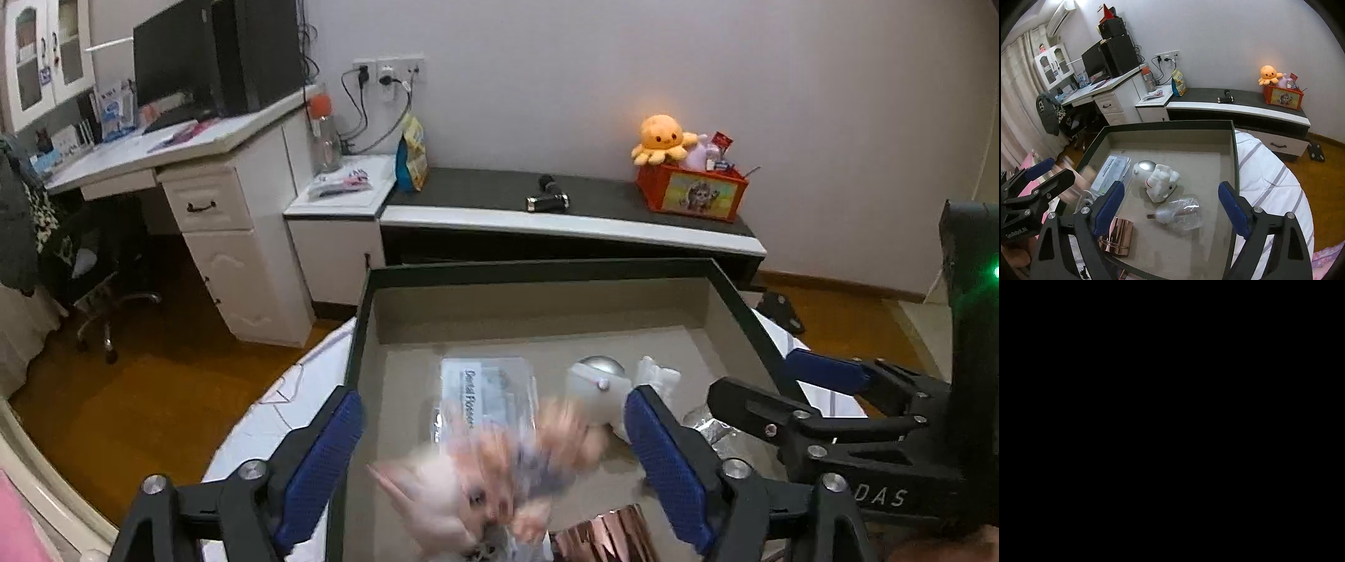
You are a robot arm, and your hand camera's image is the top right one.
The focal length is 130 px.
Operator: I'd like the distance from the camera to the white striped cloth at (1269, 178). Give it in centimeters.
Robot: 16.5 cm
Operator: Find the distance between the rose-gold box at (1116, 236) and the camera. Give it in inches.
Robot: 5.2 in
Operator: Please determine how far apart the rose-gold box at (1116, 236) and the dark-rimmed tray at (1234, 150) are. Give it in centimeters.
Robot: 19.4 cm
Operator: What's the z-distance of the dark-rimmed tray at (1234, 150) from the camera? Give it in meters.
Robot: 0.168 m
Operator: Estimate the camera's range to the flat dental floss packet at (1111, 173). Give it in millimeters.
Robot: 215 mm
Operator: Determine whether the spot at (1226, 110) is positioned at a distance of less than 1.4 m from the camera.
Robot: Yes
